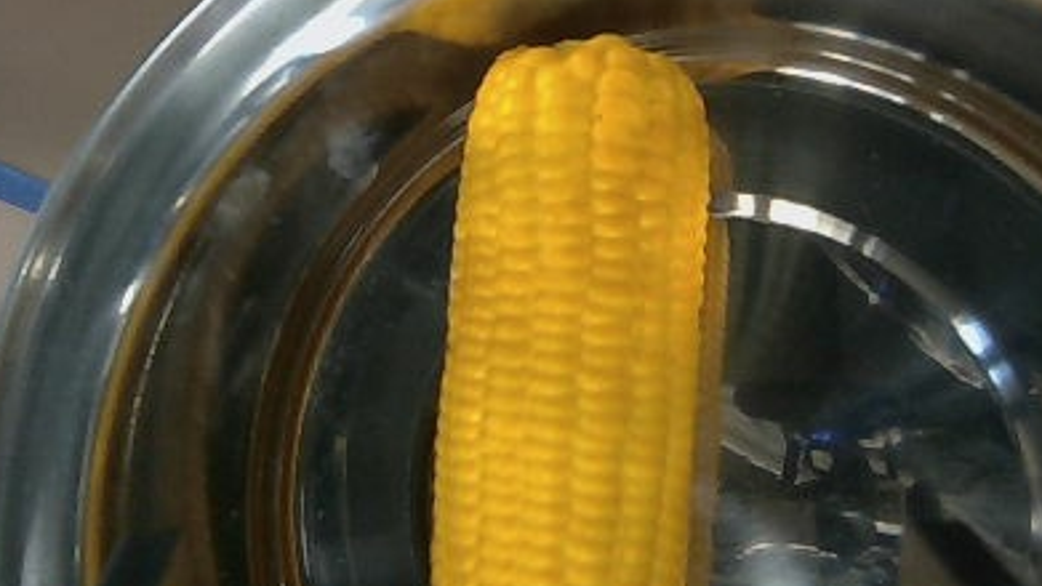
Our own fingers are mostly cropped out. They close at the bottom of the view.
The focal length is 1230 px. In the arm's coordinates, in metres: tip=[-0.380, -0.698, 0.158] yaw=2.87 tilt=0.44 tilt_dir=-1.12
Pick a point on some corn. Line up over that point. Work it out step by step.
Corn: at (582, 209)
Going straight down, the gripper lands at: (607, 520)
Gap right in the image ≈ -0.005 m
Gap up in the image ≈ 0.055 m
Image right, in the arm's axes = (cos(yaw), sin(yaw)) = (cos(2.87), sin(2.87)) = (-0.963, 0.268)
Image up, in the arm's axes = (-sin(yaw), cos(yaw)) = (-0.268, -0.963)
Move = gap right × image right + gap up × image up = -0.005 × (-0.963, 0.268) + 0.055 × (-0.268, -0.963) = (-0.010, -0.054) m
New position = tip + move = (-0.380, -0.698) + (-0.010, -0.054) = (-0.390, -0.752) m
Distance to move = √((-0.010)² + (-0.054)²) = 0.055 m
Already lined up (within 0.02 m)? 0.055 ≥ 0.02, so no
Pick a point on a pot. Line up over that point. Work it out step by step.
Pot: at (984, 62)
Going straight down, the gripper lands at: (607, 520)
Gap right in the image ≈ 0.069 m
Gap up in the image ≈ 0.078 m
Image right, in the arm's axes = (cos(yaw), sin(yaw)) = (cos(2.87), sin(2.87)) = (-0.963, 0.268)
Image up, in the arm's axes = (-sin(yaw), cos(yaw)) = (-0.268, -0.963)
Move = gap right × image right + gap up × image up = 0.069 × (-0.963, 0.268) + 0.078 × (-0.268, -0.963) = (-0.087, -0.057) m
New position = tip + move = (-0.380, -0.698) + (-0.087, -0.057) = (-0.467, -0.755) m
Distance to move = √((-0.087)² + (-0.057)²) = 0.104 m
Already lined up (within 0.02 m)? 0.104 ≥ 0.02, so no
